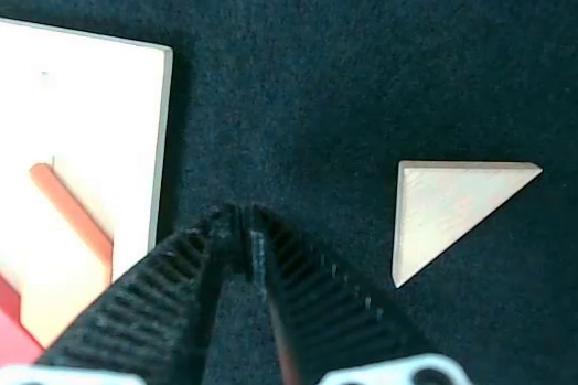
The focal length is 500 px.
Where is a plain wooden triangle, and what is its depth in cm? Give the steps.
Pixel: (446, 211)
Opposite edges: (415, 161), (470, 230)
Apparent span = √((470 − 415)² + (230 − 161)²) = 88 px
Real span ≈ 2.3 cm
Depth = focal length × real span ÷ apparent span = 500 × 2.3 ÷ 88 = 13.1 cm
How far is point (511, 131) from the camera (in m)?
0.135
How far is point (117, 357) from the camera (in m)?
0.082
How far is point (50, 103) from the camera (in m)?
0.136
